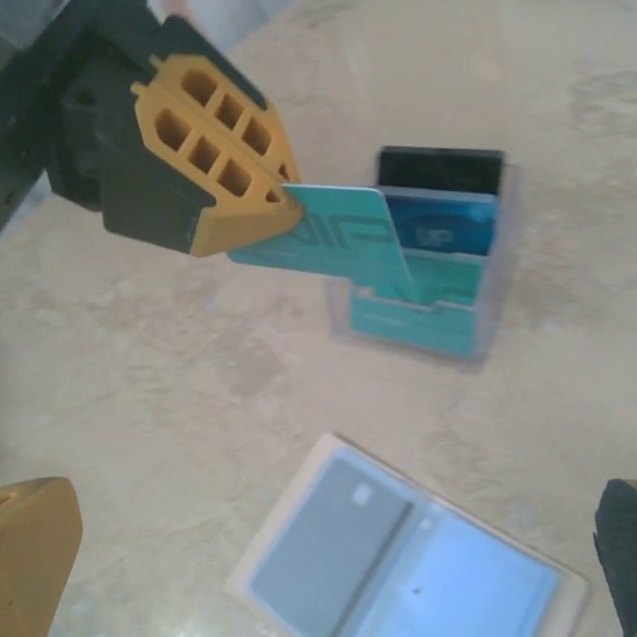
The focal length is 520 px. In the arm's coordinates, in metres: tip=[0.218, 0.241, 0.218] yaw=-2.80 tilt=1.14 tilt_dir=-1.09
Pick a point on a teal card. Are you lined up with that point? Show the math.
Teal card: pixel (345, 238)
Where the gripper would land if lowered vertically: (464, 635)
Gap right in the picture ≈ -0.011 m
Gap up in the picture ≈ 0.108 m
Picture right, in the arm's axes = (cos(yaw), sin(yaw)) = (cos(-2.80), sin(-2.80)) = (-0.942, -0.335)
Picture up, in the arm's axes = (-sin(yaw), cos(yaw)) = (0.335, -0.942)
Move = gap right × picture right + gap up × picture up = -0.011 × (-0.942, -0.335) + 0.108 × (0.335, -0.942) = (0.047, -0.098) m
Goal = tip + move = (0.218, 0.241) + (0.047, -0.098) = (0.265, 0.143) m
Distance to move = √(0.047² + (-0.098)²) = 0.109 m
Lined up (within 0.02 m)? 0.109 ≥ 0.02, so no
